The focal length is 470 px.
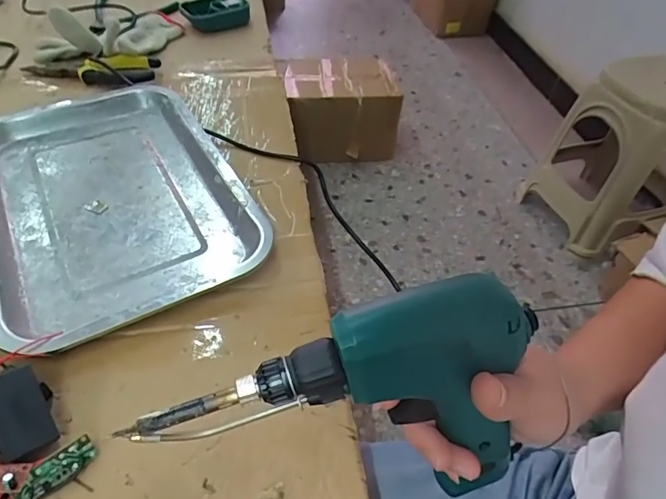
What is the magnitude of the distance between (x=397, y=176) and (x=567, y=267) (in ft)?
2.174

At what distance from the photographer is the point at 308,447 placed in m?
0.283

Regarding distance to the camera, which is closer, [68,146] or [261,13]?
[68,146]

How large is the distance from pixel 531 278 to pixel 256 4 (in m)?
1.178

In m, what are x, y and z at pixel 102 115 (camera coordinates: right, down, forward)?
(-0.255, -0.147, 0.513)

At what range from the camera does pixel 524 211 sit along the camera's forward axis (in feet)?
5.722

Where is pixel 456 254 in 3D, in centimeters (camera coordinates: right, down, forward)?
(39.8, 1.5, 154.8)

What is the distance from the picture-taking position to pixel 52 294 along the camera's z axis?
0.345 m

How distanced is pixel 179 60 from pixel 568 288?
1.306m

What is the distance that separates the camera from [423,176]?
1858 mm

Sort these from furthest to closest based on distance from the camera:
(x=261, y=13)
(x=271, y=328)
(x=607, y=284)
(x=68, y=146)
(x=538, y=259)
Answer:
(x=538, y=259), (x=607, y=284), (x=261, y=13), (x=68, y=146), (x=271, y=328)

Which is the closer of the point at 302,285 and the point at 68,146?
the point at 302,285

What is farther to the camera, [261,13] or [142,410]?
[261,13]

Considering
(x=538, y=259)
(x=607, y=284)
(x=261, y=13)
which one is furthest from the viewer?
(x=538, y=259)

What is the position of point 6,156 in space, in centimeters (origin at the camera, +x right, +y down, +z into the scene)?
(-32.8, -9.3, 46.2)

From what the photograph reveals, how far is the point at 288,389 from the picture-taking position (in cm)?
19.7

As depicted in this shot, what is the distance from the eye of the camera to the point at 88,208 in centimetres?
40.8

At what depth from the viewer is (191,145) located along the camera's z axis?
468 mm

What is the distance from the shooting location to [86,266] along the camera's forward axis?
0.364 metres

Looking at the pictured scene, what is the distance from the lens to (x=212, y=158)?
1.443 ft

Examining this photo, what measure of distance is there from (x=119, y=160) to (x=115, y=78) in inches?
6.15

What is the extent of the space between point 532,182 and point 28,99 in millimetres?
1582

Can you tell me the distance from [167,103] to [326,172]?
1306mm
